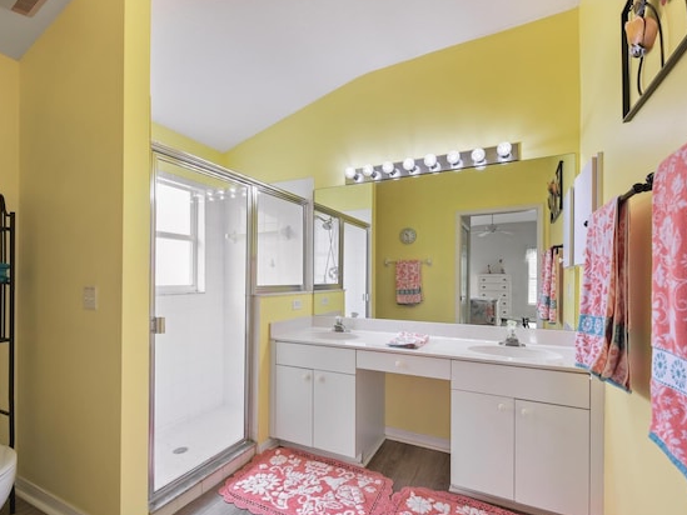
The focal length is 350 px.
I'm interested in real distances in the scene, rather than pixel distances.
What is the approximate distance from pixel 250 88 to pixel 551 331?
8.92ft

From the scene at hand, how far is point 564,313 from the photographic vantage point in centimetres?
213

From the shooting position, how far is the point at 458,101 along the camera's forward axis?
8.12 feet

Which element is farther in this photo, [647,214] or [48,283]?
[48,283]

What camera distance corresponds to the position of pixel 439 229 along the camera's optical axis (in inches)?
99.9

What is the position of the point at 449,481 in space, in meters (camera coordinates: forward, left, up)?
(2.10, -0.63, -1.34)

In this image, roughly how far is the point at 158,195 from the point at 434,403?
227 centimetres

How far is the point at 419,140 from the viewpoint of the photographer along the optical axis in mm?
2609

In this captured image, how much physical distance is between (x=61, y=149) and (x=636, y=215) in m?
2.52

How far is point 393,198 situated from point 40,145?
219cm

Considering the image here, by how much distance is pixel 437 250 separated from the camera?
100 inches

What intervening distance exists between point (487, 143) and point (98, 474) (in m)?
2.86

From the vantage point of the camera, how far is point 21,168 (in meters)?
1.98

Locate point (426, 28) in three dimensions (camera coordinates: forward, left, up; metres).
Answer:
(2.29, -0.53, 1.48)

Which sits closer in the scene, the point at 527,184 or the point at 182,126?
the point at 527,184

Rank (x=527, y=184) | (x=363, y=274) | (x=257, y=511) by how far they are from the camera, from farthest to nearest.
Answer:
(x=363, y=274)
(x=527, y=184)
(x=257, y=511)

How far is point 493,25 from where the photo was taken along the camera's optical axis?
7.51 ft

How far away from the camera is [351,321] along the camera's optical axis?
9.24 ft

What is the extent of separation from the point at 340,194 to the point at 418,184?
66 cm

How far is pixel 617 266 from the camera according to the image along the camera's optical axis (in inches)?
43.9

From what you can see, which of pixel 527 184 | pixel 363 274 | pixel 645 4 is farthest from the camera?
pixel 363 274

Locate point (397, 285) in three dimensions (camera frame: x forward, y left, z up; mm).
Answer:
(2661, -405, -212)

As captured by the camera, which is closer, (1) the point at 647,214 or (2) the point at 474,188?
(1) the point at 647,214
